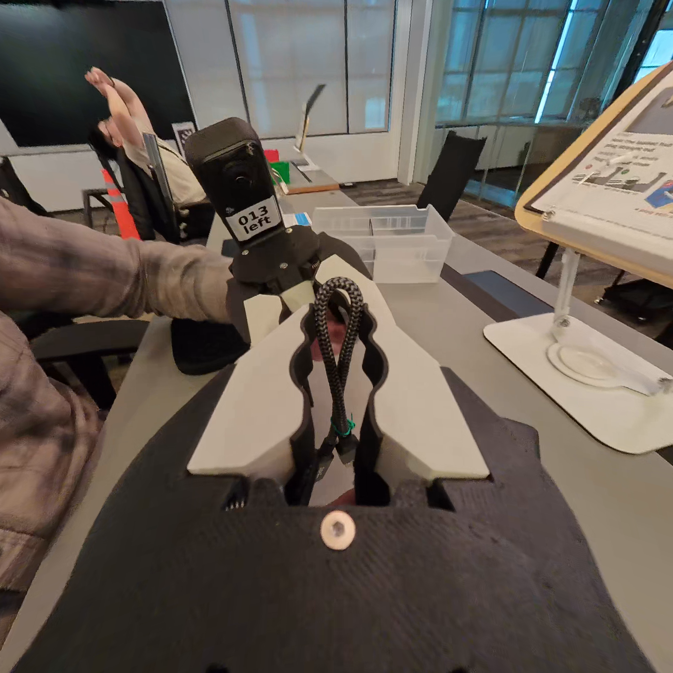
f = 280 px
Measured from the camera, the closer of the spot at 549,279 and the instruction board at 619,204 is the instruction board at 619,204.
Along the camera's viewing axis, the spot at 252,264 is 0.2 m out.
The estimated distance from the spot at 52,101 to the instruction board at 619,204 is 4.2 m.
The estimated distance from the spot at 123,288 to the spot at 549,279 is 2.7 m.
When the spot at 52,101 and the spot at 373,132 are compared by distance to the camera, the closer is the spot at 52,101.
